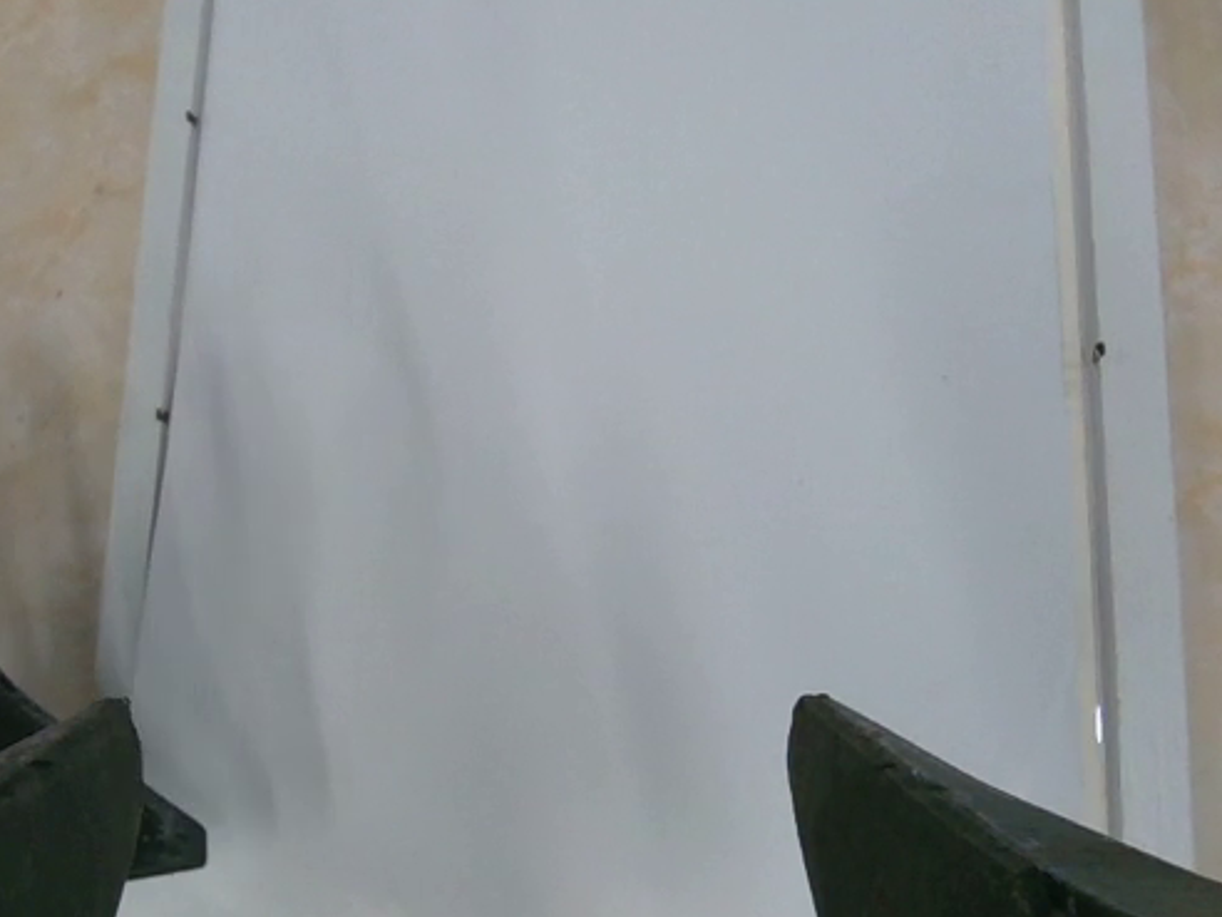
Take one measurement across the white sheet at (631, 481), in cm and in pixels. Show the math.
Actual size ≈ 31.8 cm
Edge pixels: (169, 452), (1076, 510)
Size in the image = √((1076 − 169)² + (510 − 452)²) = 909 px
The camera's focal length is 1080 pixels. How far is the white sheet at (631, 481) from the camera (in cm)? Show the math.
Distance from the camera = focal length × actual size ÷ size in the image = 1080 × 31.8 ÷ 909 = 37.8 cm
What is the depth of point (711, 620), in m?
0.353
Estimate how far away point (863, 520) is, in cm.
34.6
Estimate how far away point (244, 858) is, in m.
0.380
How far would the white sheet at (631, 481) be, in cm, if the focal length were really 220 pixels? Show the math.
Distance from the camera = focal length × actual size ÷ size in the image = 220 × 31.8 ÷ 909 = 7.7 cm
